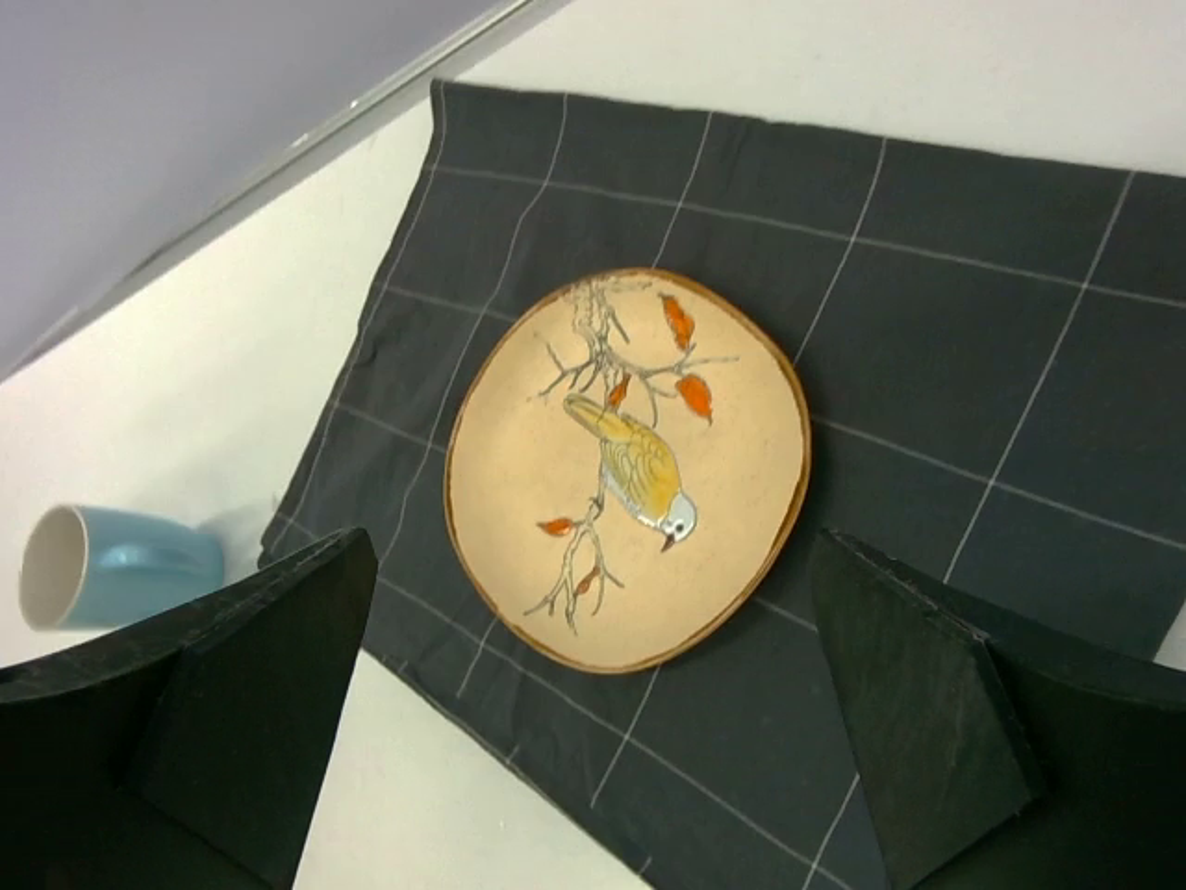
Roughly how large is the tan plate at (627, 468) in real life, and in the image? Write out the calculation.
Real size: about 19.3 cm
Edge pixels: (508, 623), (740, 313)
Size in the image = sqrt((740 - 508)^2 + (623 - 313)^2) = 387 px
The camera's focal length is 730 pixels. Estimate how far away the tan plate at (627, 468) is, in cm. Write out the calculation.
Depth = focal length * real size / size in the image = 730 * 19.3 / 387 = 36.4 cm
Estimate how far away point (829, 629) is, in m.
0.14
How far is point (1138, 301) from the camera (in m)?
0.28
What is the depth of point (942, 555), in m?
0.30
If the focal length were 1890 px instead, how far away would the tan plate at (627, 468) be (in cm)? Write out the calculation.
Depth = focal length * real size / size in the image = 1890 * 19.3 / 387 = 94.3 cm
